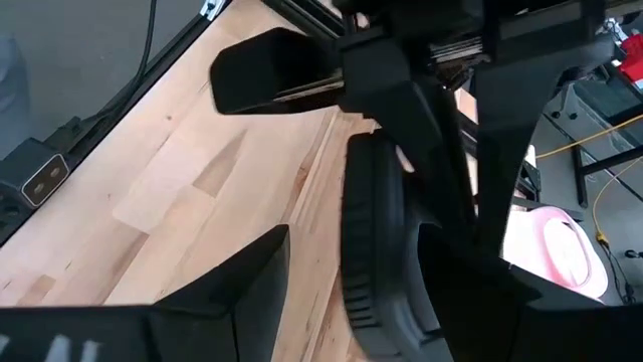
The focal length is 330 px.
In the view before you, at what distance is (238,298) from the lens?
0.06 meters

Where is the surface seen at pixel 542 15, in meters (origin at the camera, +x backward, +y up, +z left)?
(-0.090, 0.047, -0.060)

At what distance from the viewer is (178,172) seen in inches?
14.96

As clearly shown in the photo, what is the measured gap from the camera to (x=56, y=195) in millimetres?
313

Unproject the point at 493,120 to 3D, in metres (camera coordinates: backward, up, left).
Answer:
(-0.104, 0.020, -0.053)

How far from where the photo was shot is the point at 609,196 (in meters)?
3.32

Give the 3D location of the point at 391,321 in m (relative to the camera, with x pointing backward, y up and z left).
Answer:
(-0.110, -0.047, -0.022)

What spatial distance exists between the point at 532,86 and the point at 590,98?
4514 mm

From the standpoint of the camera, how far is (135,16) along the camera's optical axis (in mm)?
422

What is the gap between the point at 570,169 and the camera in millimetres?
3165

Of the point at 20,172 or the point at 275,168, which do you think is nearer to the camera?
the point at 20,172

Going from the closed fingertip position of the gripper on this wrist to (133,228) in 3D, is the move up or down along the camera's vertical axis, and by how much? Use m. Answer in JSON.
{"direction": "down", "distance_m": 0.029}

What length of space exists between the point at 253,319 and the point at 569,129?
4301 millimetres

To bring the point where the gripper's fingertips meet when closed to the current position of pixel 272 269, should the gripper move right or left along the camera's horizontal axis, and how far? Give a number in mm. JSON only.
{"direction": "left", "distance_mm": 24}

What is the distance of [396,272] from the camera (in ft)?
0.36

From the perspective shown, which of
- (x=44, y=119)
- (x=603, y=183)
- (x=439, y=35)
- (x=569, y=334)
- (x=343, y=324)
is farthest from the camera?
(x=603, y=183)

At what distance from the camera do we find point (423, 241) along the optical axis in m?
0.10

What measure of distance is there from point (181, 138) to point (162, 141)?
0.073 ft

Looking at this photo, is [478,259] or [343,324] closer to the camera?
[478,259]

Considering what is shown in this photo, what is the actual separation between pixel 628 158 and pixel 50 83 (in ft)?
12.91

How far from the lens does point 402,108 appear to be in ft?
0.36

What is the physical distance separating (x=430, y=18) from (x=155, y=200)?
1.137 feet

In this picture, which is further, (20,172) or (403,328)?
(20,172)

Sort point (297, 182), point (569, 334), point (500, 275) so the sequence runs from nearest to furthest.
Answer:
point (569, 334)
point (500, 275)
point (297, 182)

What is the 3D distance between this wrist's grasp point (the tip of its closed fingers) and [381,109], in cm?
4.5

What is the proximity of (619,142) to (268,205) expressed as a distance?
14.888 ft

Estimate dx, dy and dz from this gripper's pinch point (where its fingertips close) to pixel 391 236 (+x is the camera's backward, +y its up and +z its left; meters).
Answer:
(-0.002, 0.000, -0.011)
